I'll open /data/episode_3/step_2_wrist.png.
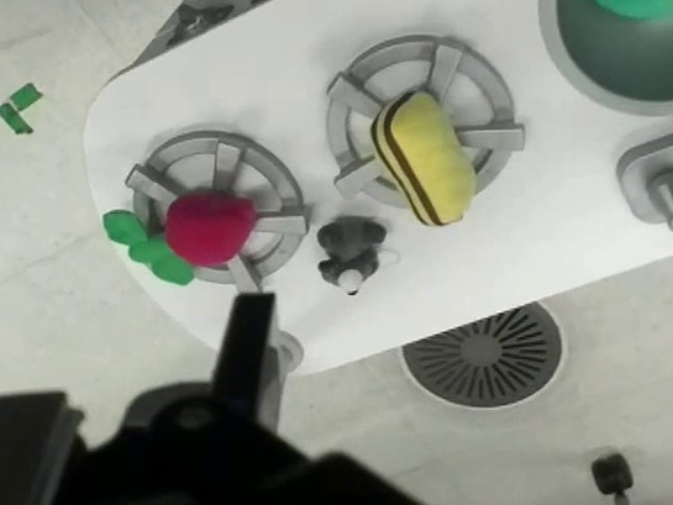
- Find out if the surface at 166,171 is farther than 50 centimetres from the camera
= Yes
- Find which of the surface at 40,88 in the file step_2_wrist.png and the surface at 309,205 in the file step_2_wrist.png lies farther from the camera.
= surface at 40,88 in the file step_2_wrist.png
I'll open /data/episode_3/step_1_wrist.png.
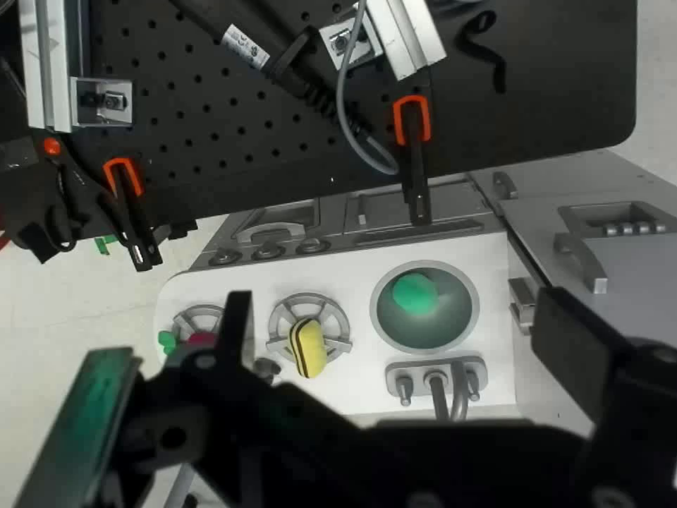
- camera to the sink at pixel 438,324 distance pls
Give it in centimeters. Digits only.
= 84.4
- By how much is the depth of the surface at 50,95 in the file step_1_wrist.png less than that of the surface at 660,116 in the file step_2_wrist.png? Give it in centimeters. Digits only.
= 17.0
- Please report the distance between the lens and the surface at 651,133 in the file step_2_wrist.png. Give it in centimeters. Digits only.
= 62.8
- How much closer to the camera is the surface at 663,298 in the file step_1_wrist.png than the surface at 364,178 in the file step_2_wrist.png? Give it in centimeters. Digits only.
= 17.5
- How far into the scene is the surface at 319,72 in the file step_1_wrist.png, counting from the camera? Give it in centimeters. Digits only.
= 44.0
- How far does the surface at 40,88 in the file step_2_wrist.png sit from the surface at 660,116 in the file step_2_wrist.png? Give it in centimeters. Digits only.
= 85.8
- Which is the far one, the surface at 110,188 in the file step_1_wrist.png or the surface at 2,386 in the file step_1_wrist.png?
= surface at 2,386 in the file step_1_wrist.png
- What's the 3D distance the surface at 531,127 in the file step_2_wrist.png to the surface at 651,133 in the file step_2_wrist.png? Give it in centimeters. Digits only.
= 8.4
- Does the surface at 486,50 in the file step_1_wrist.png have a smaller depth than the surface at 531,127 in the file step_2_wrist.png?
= Yes
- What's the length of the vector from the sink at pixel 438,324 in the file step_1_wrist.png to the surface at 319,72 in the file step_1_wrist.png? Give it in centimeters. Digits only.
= 51.5
